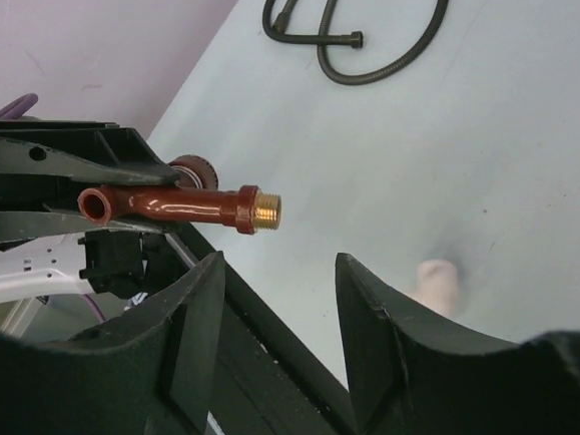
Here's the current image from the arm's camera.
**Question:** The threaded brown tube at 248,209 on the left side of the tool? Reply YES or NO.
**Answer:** YES.

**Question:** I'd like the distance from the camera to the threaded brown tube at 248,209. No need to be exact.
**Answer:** 8 inches.

